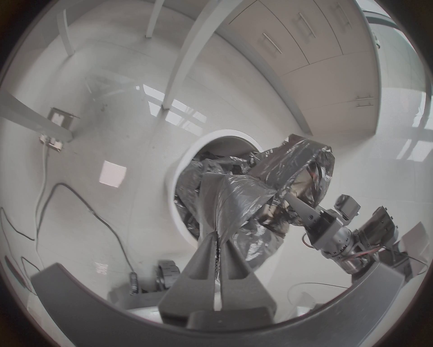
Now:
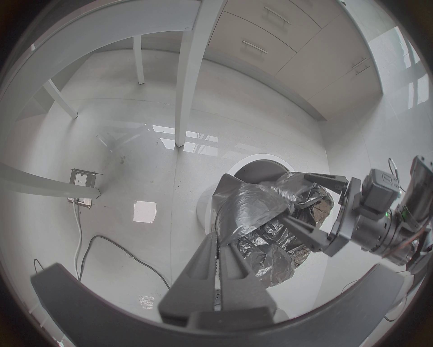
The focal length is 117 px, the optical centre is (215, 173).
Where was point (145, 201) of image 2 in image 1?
[117, 155]
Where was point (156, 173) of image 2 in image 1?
[134, 129]
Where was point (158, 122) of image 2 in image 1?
[150, 79]
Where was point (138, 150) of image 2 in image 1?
[123, 102]
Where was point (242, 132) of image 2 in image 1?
[231, 115]
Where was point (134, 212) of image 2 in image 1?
[103, 164]
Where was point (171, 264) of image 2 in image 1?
[130, 226]
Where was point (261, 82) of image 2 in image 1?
[265, 77]
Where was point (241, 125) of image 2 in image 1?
[231, 108]
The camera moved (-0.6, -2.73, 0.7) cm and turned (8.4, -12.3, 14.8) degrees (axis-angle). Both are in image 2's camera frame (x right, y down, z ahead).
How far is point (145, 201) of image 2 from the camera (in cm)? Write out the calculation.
Match in image 1: (117, 155)
Lens distortion: too large to triangulate
Depth by eye ~ 33.0 cm
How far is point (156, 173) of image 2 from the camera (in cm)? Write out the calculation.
Match in image 1: (134, 129)
Lens distortion: too large to triangulate
Depth by eye ~ 36.0 cm
